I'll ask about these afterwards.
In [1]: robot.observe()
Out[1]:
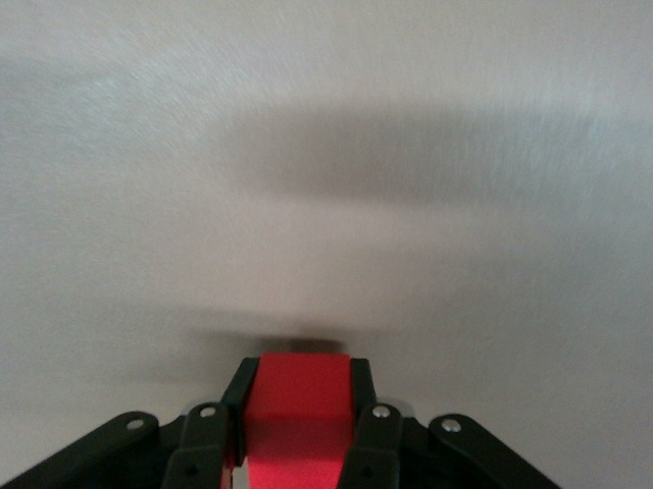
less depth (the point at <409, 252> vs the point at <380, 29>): The point at <380, 29>.
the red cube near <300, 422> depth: 12.4 cm.
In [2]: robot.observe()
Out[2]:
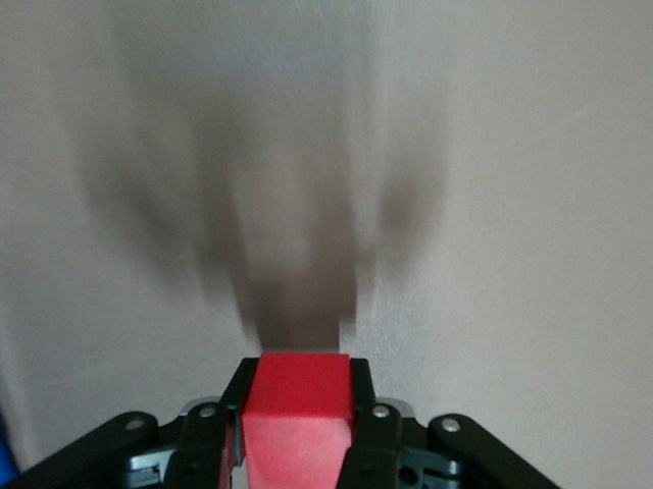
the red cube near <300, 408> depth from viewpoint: 11.9 cm.
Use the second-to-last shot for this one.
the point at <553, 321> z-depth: 15.9 cm.
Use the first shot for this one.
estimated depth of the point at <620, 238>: 15.0 cm.
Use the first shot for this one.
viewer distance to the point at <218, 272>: 15.4 cm.
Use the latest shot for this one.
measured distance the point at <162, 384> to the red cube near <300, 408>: 9.5 cm.
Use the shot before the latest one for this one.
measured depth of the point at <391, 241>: 15.0 cm.
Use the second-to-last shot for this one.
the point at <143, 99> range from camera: 13.6 cm.
